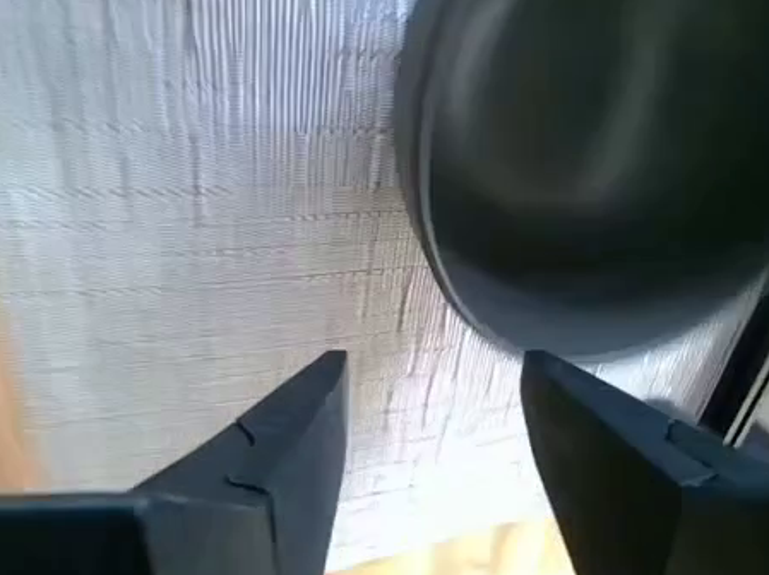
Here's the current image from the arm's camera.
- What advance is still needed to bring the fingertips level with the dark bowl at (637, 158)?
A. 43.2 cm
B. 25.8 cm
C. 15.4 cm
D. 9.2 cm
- D
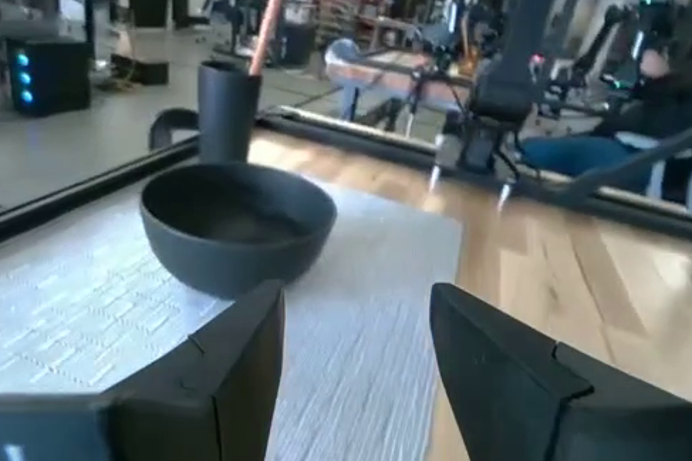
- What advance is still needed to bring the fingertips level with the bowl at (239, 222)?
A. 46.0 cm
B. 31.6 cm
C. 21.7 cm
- B
